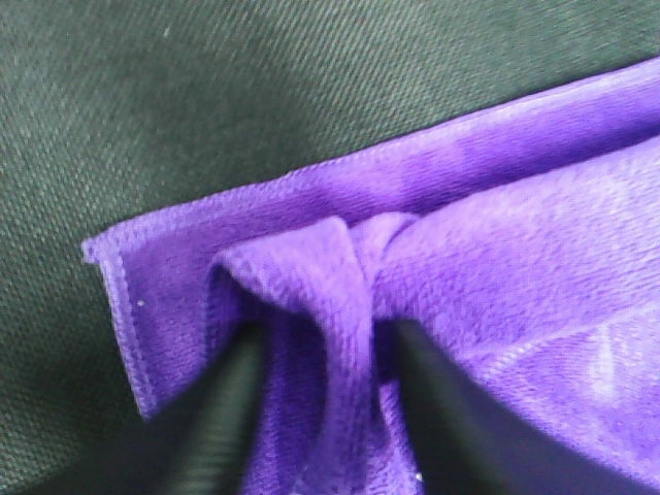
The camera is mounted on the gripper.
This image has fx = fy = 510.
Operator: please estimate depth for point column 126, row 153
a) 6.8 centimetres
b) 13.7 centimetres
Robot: b
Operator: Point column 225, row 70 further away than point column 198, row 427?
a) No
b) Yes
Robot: b
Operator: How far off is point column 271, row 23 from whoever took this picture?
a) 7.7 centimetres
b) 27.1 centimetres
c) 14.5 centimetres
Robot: c
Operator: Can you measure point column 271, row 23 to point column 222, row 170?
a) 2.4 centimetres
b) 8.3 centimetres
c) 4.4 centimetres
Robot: c
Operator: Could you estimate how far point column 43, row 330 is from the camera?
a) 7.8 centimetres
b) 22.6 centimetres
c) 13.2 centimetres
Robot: c
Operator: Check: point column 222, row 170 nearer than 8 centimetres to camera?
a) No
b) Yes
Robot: a
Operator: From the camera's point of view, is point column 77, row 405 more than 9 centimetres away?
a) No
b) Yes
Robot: b
